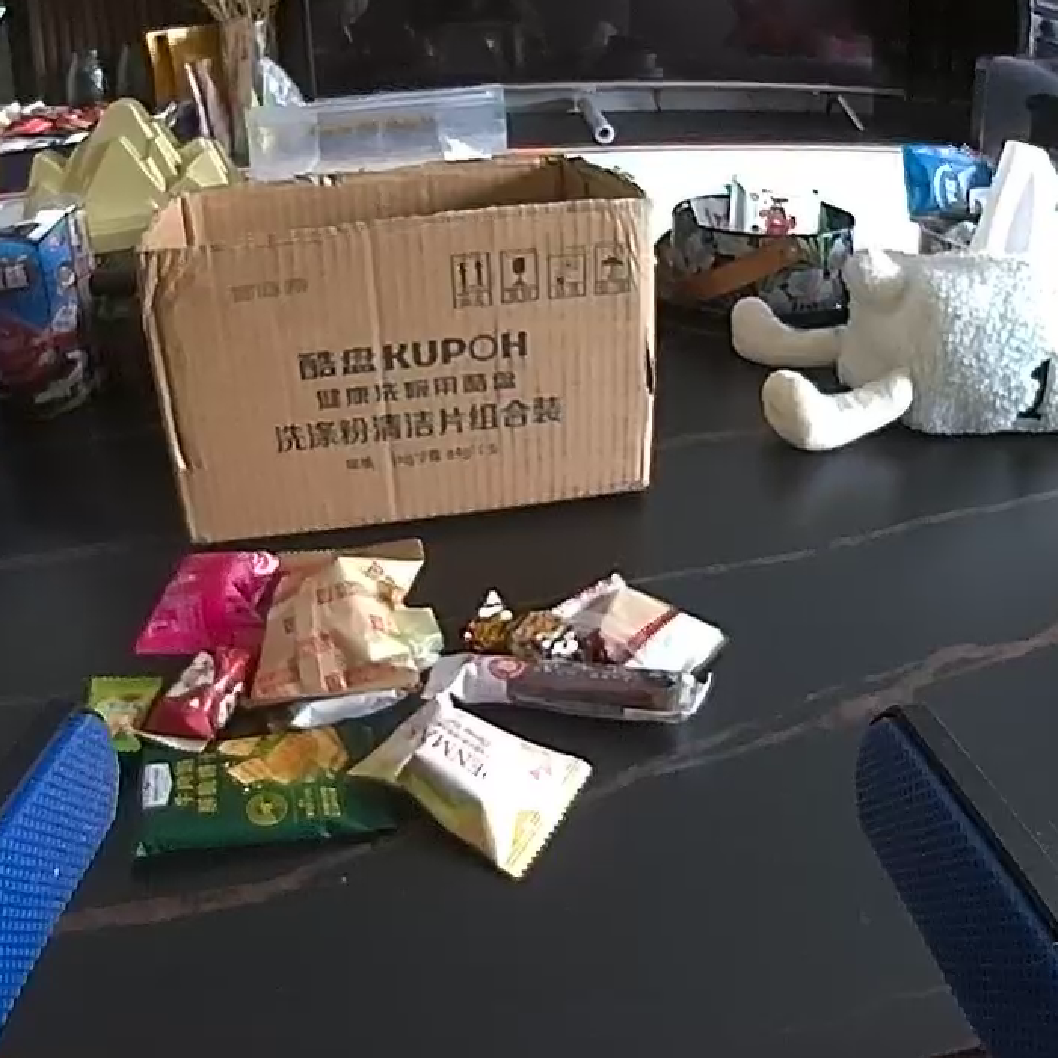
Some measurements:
**If both were moved onto an empty tray, which would take up more of its surface, the plain brown cardboard box located at (322, 325) or the dark green packet located at (272, 788)?**
the plain brown cardboard box

**Which is less likely to get stuck when fed through a small hole, the plain brown cardboard box located at (322, 325) or the dark green packet located at (272, 788)?**
the dark green packet

**In standard image coordinates, is the x value of the dark green packet located at (272, 788) greater than half the image width?**
no

